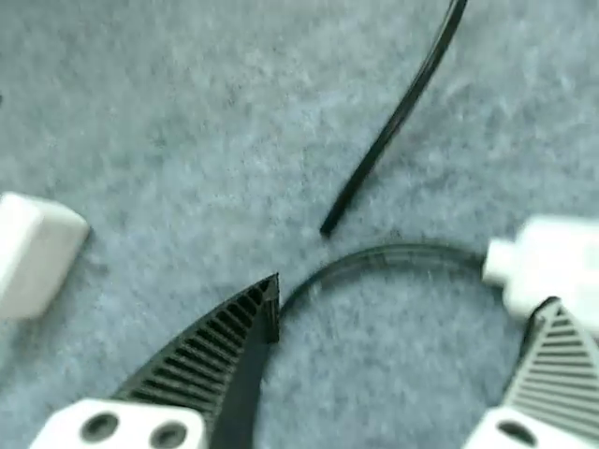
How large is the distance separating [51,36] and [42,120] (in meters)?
0.038

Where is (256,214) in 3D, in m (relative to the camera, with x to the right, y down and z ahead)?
(-0.013, -0.002, 0.155)

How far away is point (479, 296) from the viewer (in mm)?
135

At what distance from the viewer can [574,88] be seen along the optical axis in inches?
5.33

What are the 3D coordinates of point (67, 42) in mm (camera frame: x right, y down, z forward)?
(-97, -77, 184)

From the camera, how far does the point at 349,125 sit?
151 millimetres

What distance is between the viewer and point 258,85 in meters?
0.160

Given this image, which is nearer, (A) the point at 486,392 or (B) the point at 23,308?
(A) the point at 486,392

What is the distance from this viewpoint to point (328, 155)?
15.1 centimetres

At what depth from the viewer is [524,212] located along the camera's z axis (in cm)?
13.5

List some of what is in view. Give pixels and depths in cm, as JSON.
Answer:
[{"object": "white block", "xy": [32, 253], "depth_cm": 16.3}]

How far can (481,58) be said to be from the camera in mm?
143

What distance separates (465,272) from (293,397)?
7.1cm

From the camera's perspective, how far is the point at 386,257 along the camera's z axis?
0.143 m

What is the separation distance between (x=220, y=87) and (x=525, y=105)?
107 millimetres

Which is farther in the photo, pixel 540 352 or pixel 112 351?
pixel 112 351

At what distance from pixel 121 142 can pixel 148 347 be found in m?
0.081

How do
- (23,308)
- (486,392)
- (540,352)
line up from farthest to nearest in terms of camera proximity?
(23,308)
(486,392)
(540,352)
